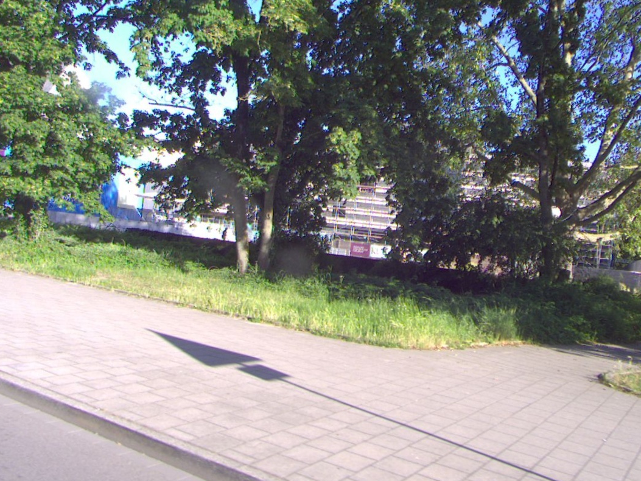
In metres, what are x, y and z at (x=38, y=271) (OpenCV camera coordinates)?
(-6.49, 0.72, 14.40)

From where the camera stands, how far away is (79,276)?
14533 millimetres

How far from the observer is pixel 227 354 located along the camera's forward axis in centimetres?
755

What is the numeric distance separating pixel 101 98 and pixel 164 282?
520 centimetres

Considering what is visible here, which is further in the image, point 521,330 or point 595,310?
point 595,310

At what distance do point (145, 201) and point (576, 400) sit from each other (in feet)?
224

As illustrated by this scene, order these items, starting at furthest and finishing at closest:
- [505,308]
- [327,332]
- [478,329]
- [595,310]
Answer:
1. [595,310]
2. [505,308]
3. [478,329]
4. [327,332]

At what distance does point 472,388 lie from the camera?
6.86 m

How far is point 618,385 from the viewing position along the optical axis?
7.72 metres

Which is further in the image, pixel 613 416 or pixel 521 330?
pixel 521 330

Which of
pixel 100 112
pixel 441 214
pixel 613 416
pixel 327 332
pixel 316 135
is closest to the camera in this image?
pixel 613 416

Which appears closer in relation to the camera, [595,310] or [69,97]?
[595,310]

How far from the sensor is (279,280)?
665 inches

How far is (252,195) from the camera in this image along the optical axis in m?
19.4

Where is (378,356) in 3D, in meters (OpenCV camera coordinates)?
(0.83, 1.57, 8.32)

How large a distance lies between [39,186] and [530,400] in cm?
1293

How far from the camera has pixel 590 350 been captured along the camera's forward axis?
440 inches

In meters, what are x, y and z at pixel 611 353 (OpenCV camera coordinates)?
(5.53, 2.07, 10.96)

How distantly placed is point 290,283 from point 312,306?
3703 mm

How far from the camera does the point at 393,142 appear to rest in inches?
567

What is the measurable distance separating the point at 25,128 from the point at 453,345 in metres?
11.4

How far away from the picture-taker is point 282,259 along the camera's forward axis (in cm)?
1953

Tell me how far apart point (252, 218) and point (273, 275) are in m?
3.12
